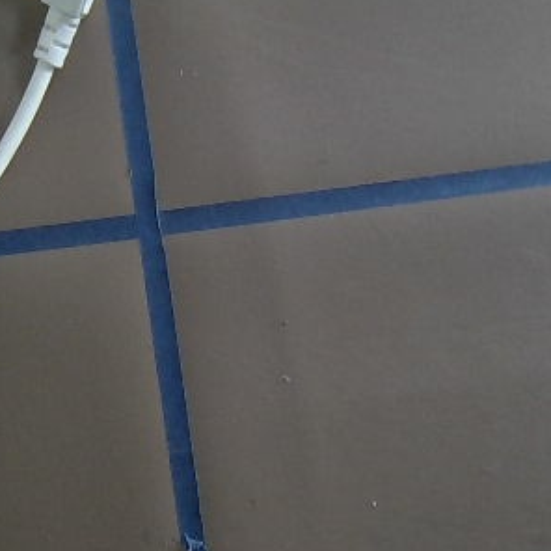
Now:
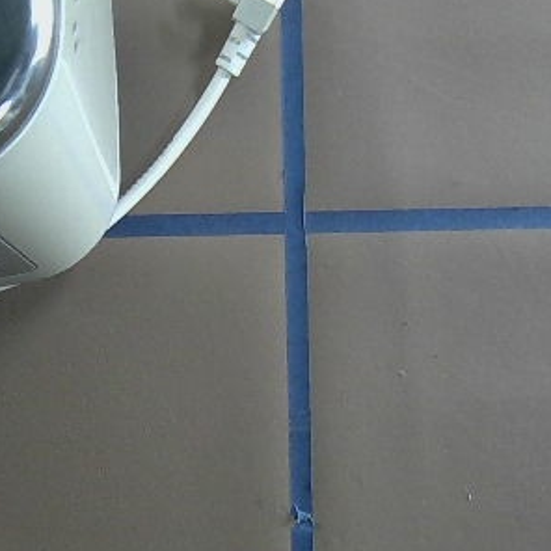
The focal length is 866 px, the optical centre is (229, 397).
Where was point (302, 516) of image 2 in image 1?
[194, 545]
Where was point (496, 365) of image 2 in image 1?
[388, 359]
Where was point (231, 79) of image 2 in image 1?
[55, 71]
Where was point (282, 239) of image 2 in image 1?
[136, 244]
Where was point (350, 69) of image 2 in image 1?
[191, 44]
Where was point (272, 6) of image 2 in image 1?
out of view
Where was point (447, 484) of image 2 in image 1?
[348, 494]
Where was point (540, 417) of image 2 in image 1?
[443, 410]
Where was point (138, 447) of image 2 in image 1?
[6, 491]
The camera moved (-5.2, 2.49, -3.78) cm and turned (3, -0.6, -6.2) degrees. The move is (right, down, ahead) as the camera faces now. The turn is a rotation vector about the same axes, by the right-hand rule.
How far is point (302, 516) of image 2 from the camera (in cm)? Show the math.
Same point in image 1: (194, 545)
Lens distortion: small
Without the rotation = (194, 545) rotated by (-3, 0.6, 6.2) degrees = (184, 588)
Shift in x = 184 - 302 = -118 px
Pixels from centre = 184 - 229 = -45 px
Depth = (focal length · move right - pixels from centre · move ahead) / shift = (866 · (-5.2) - (-45) · (-3.78)) / (-118) = (-4503.2 - 170.1) / (-118) = -4673.3 / (-118) = 39.6 cm
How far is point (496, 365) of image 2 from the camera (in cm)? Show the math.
Same point in image 1: (388, 359)
Lens distortion: small
Without the rotation = (388, 359) rotated by (-3, 0.6, 6.2) degrees = (398, 422)
Shift in x = 398 - 496 = -98 px
Pixels from centre = 398 - 229 = 169 px
Depth = (focal length · move right - pixels from centre · move ahead) / shift = (866 · (-5.2) - 169 · (-3.78)) / (-98) = (-4503.2 - (-638.82)) / (-98) = -3864.38 / (-98) = 39.4 cm
